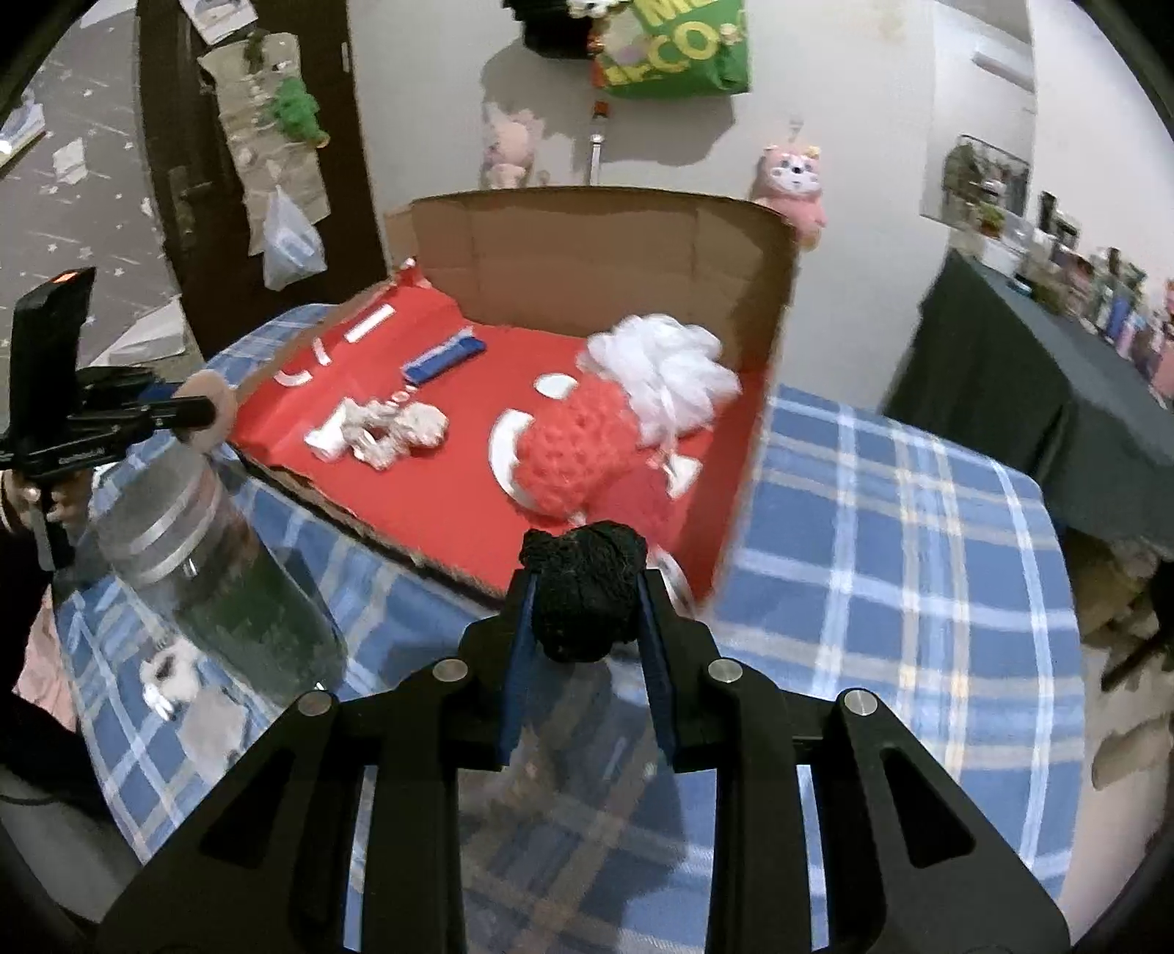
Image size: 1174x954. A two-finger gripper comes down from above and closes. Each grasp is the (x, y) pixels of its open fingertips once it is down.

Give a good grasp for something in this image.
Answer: [[346, 446], [459, 440]]

